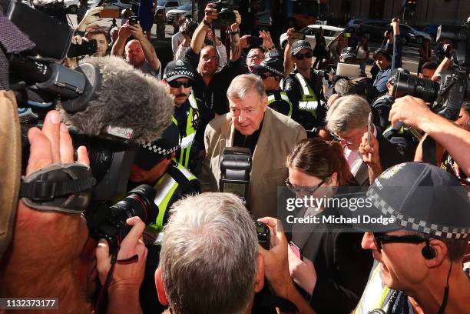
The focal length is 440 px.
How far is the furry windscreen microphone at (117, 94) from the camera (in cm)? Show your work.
Opposite edges: (60, 108), (173, 108)
Actual size across the line of sight ≈ 34.9 cm
Size in pixels = 173 - 60 = 113 px
Depth = focal length * actual size / size in pixels = 440 * 34.9 / 113 = 135.9 cm
